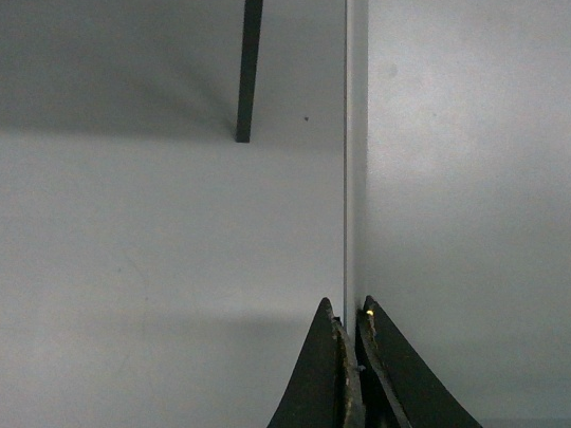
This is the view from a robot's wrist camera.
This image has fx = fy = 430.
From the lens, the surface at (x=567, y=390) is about 11 cm away.
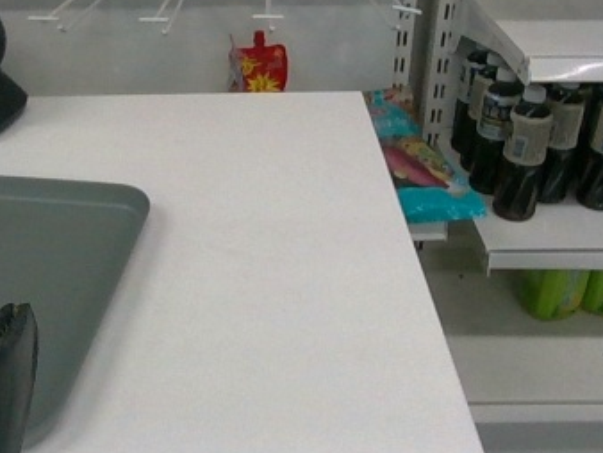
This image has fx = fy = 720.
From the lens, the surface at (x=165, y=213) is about 57 cm away.
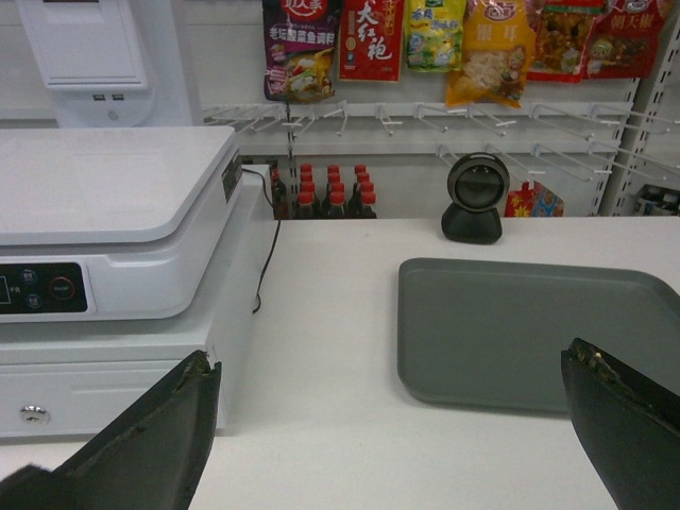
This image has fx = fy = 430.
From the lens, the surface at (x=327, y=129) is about 108 cm away.
